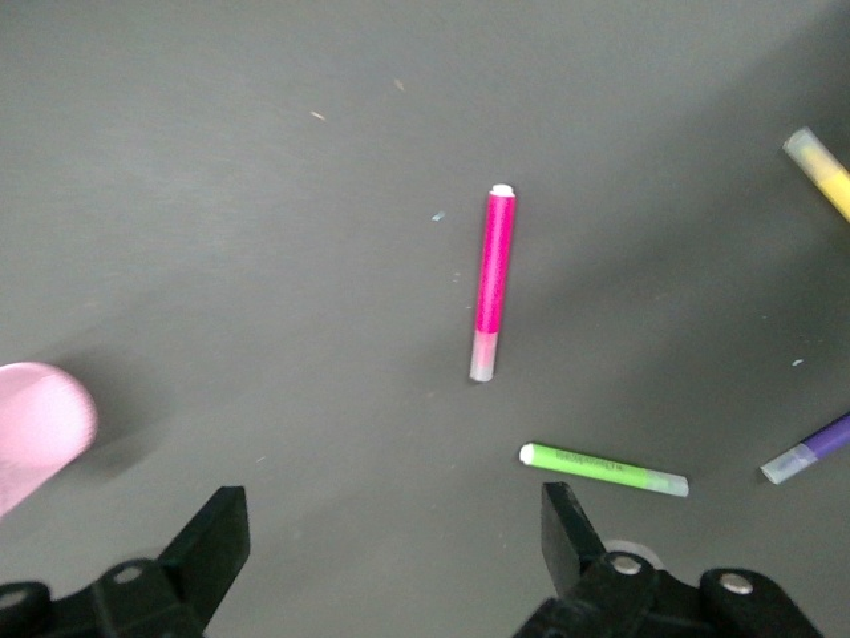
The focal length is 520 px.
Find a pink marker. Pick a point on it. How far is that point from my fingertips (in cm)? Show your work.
Where the fingertips would meet: at (396, 519), depth ≈ 16.4 cm
Pink marker: at (500, 206), depth ≈ 33.4 cm
Ahead = object depth − fingertip depth = 33.4 − 16.4 = 17.0 cm
Right of the fingertips ≈ 5.6 cm
Down from the fingertips ≈ -13.9 cm
Straight-line distance = √(ahead² + right² + down²) = √(17.0² + 5.6² + (-13.9)²) = 22.7 cm
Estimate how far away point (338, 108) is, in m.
0.322
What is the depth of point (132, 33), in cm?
30.7
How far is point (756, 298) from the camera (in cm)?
36.3
